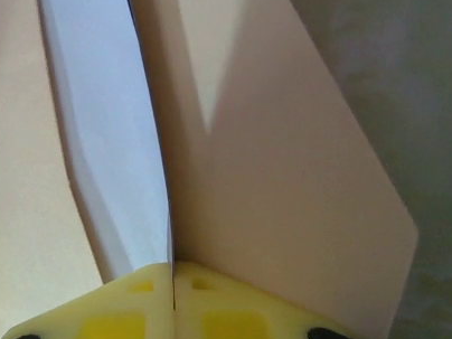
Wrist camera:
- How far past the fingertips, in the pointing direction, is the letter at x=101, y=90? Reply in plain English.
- Looking down the gripper's axis, the fingertips are behind the letter at x=101, y=90 by 1.7 cm.
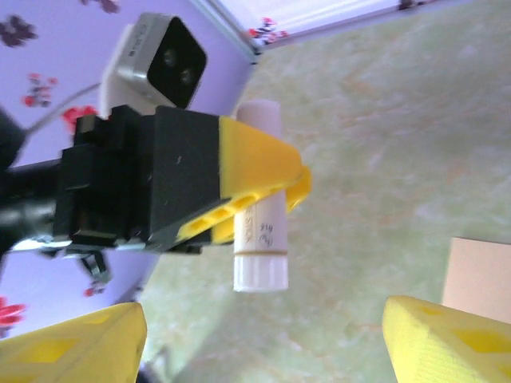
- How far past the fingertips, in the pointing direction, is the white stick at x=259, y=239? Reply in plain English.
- Looking down the gripper's axis, the fingertips are behind the white stick at x=259, y=239 by 4.6 cm.
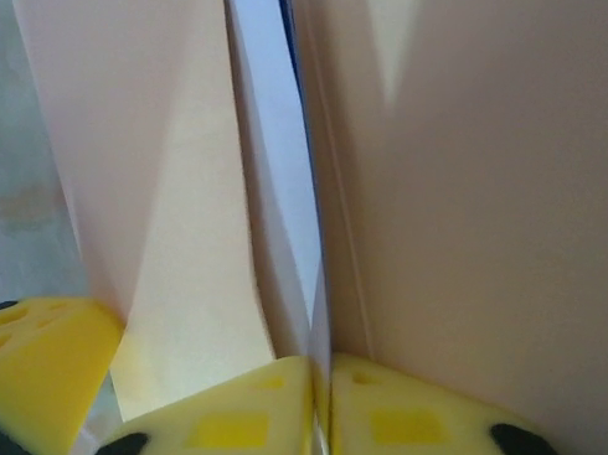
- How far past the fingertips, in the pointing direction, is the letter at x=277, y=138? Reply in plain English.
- Looking down the gripper's axis, the fingertips are behind the letter at x=277, y=138 by 0.9 cm.
